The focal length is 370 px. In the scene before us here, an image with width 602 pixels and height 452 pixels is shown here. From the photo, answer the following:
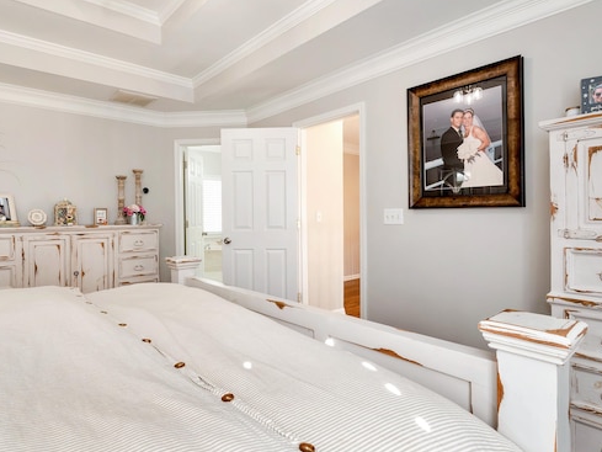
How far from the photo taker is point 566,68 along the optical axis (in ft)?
6.47

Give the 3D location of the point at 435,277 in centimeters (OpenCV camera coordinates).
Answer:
(90, 35, 256)

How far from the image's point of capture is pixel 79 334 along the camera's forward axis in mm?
1096

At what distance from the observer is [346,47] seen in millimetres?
2610

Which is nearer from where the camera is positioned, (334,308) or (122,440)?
(122,440)

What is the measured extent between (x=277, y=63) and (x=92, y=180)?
2.29m

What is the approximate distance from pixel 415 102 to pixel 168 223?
2.93 metres

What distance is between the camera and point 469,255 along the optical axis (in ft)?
7.82

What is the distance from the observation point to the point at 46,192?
337cm

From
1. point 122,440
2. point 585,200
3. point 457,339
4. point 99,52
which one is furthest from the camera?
point 99,52

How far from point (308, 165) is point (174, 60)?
5.34 ft

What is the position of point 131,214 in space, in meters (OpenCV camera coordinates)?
(-1.77, -0.12, 3.70)

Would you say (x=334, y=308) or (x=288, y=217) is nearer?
(x=288, y=217)

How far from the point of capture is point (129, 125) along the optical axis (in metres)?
3.90

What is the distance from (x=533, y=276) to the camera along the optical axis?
211 centimetres

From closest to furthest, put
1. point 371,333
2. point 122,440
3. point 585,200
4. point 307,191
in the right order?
point 122,440 < point 371,333 < point 585,200 < point 307,191

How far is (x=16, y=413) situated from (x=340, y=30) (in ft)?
8.06

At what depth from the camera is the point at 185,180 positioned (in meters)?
4.34

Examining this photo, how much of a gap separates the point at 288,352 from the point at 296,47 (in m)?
2.23

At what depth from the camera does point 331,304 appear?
4.23 meters

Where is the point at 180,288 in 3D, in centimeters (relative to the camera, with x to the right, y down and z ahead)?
(-59, 30, 176)

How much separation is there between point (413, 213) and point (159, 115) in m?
3.03

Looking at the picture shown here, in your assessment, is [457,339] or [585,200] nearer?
[585,200]
